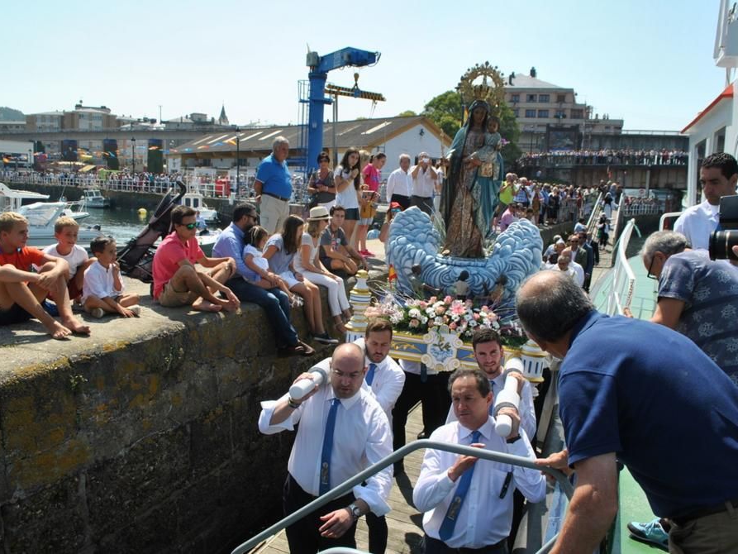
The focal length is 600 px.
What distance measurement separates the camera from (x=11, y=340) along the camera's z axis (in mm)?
3772

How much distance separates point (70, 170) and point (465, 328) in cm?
6691

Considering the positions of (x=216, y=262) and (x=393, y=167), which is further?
(x=393, y=167)

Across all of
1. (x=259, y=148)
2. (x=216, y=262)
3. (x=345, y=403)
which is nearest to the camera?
(x=345, y=403)

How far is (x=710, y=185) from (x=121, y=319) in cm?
428

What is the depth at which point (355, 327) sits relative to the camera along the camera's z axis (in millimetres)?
5688

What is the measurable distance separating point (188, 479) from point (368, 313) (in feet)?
7.04

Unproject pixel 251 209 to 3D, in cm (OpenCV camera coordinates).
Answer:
(-113, -65, 580)

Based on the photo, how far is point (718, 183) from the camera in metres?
4.08

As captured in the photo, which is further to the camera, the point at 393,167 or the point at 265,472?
the point at 393,167

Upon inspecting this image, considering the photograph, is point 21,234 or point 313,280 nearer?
point 21,234

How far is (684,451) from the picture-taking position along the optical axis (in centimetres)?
176

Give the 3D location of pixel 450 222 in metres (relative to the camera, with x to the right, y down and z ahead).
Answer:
(0.97, -0.65, 7.11)

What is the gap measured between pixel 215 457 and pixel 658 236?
3.72 metres

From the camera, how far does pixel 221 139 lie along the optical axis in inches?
2223

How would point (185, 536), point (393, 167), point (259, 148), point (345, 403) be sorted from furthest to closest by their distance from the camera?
point (259, 148) → point (393, 167) → point (185, 536) → point (345, 403)

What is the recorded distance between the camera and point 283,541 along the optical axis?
4.35 metres

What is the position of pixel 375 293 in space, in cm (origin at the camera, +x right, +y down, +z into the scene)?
(8, 20, 699)

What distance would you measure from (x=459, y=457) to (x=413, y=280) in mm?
3650

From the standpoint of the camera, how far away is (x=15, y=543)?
3372 mm

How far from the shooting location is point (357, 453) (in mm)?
3590

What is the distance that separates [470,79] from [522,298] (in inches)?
223

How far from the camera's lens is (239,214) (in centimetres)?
578
